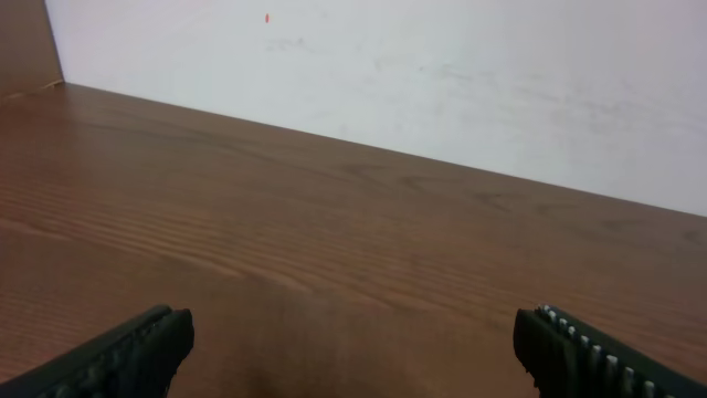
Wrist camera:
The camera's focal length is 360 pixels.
(1) the spot at 354,242 vs the spot at 674,233, which is further away
Solution: the spot at 674,233
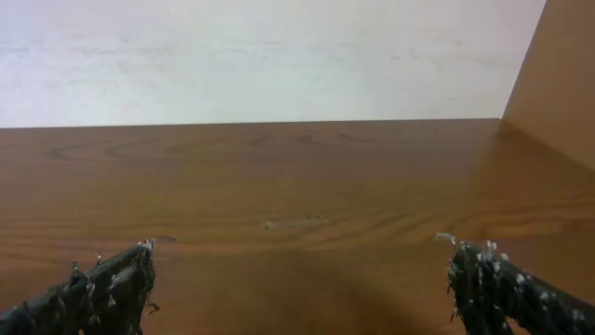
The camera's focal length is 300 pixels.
(2) the spot at 148,228 vs the spot at 357,172, which is further away
Solution: the spot at 357,172
